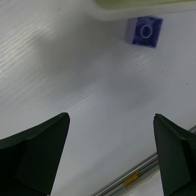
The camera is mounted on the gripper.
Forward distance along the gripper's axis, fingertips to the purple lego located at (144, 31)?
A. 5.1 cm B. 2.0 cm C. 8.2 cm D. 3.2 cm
C. 8.2 cm
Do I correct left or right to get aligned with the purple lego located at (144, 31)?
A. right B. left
A. right
